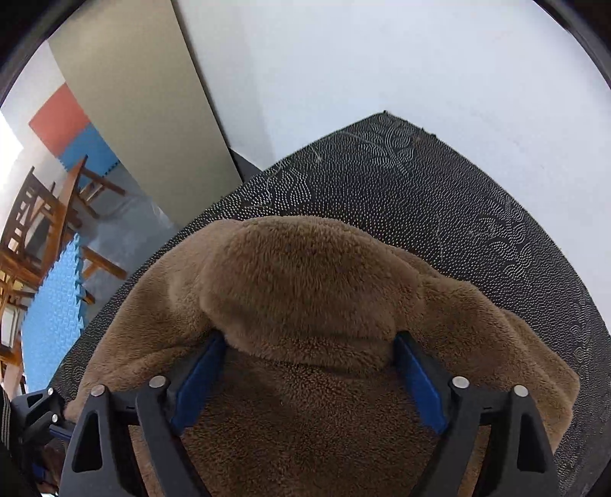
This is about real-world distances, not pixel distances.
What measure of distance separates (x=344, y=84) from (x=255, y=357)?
0.373m

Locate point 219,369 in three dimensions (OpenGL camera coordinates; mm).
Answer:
(-43, -52, -102)

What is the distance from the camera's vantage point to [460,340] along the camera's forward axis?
104 mm

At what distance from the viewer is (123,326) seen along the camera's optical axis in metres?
0.097

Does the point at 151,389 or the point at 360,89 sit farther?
the point at 360,89

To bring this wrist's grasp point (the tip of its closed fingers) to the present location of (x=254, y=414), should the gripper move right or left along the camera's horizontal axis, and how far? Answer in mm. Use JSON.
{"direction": "left", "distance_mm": 25}

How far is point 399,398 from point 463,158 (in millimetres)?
260

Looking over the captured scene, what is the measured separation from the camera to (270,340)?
0.101 meters

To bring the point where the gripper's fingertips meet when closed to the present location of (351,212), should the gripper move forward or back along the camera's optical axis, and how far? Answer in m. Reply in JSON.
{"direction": "forward", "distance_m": 0.059}

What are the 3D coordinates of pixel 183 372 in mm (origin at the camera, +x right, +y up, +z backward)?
(-49, -43, -77)

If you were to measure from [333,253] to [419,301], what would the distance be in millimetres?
55

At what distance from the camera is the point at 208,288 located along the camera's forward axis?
98 mm

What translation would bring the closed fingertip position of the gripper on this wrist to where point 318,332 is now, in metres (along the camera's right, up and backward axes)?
(0.004, 0.007, 0.030)

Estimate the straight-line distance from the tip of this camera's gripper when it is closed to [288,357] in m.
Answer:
0.030

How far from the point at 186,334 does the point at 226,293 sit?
34 millimetres

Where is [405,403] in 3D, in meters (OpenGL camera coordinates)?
(0.048, -0.068, -0.093)

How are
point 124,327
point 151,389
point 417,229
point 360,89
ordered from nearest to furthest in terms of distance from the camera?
point 151,389 → point 124,327 → point 417,229 → point 360,89

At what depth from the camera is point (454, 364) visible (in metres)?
0.099

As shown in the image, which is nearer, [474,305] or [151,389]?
[151,389]

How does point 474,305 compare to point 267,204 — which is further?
point 267,204

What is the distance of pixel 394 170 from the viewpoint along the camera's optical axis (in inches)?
8.13

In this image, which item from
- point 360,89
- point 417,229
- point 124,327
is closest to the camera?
point 124,327

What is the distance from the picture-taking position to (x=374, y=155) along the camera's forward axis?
0.218m

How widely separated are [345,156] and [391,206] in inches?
3.02

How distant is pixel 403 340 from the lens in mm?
101

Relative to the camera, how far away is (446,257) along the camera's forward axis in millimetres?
163

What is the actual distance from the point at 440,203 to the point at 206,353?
0.691 ft
